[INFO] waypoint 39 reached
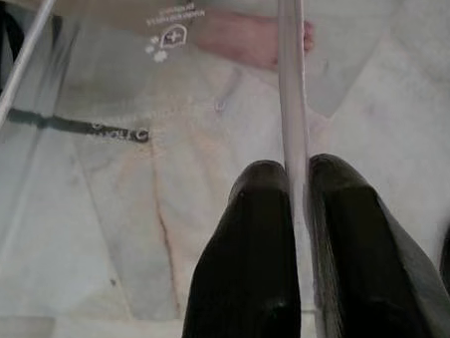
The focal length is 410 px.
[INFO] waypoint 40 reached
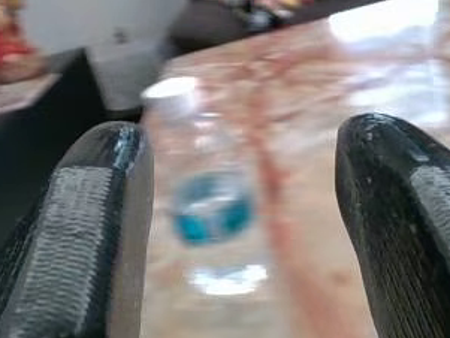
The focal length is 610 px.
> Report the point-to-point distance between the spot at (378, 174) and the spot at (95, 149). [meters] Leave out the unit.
0.038
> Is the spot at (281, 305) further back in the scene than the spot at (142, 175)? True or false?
True
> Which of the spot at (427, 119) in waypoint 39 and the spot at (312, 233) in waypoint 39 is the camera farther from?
spot at (427, 119) in waypoint 39
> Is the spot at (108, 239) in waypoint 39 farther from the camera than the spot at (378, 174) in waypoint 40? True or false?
True
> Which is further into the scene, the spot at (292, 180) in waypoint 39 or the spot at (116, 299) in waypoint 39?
spot at (116, 299) in waypoint 39
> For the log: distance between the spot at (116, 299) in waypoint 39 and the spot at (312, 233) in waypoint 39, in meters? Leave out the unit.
0.812
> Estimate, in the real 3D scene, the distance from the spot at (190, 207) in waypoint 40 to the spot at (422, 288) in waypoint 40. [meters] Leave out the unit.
0.298
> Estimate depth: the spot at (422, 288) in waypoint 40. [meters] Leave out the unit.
0.069
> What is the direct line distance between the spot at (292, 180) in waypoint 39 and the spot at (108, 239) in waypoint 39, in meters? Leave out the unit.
0.620
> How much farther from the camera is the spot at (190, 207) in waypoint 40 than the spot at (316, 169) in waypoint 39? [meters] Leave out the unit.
0.277
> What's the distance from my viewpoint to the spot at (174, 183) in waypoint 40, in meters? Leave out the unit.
0.365
